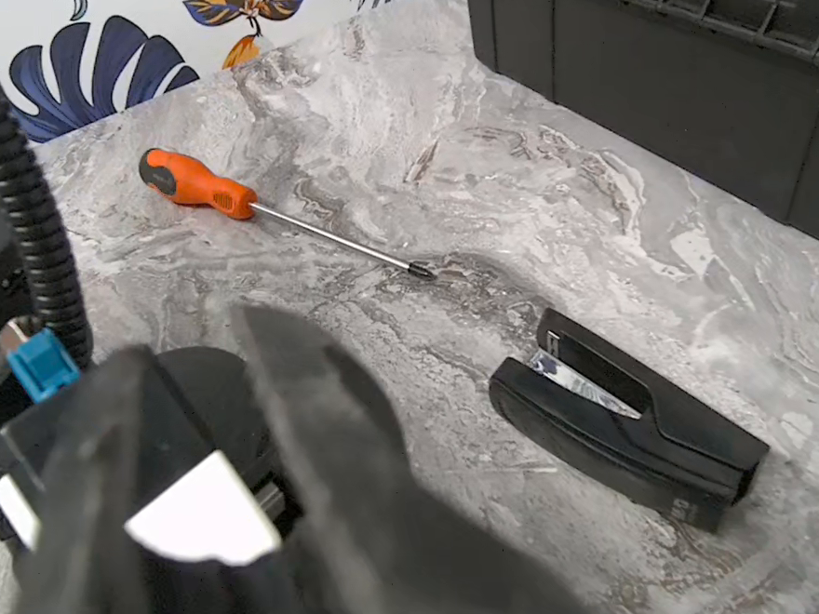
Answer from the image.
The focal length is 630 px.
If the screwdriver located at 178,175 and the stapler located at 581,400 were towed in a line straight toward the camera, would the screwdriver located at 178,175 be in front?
no
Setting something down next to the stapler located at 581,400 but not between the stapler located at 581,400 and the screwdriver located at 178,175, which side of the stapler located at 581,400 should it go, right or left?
right
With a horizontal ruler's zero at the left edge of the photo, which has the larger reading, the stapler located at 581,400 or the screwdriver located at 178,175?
the stapler
